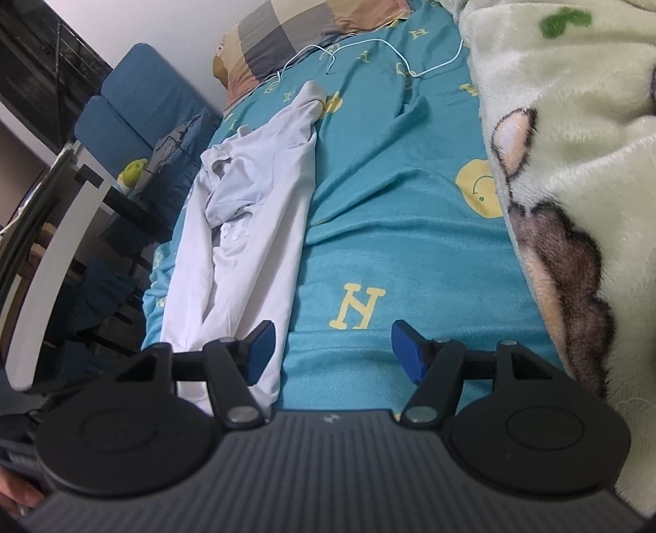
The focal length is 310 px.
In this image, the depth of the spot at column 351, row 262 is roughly 29.7 cm.
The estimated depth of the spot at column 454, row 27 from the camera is 48.0 cm.
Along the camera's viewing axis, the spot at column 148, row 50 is 99.2 cm out.
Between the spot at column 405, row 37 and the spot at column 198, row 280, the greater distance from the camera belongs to the spot at column 405, row 37.
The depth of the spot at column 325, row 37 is 78.2 cm.
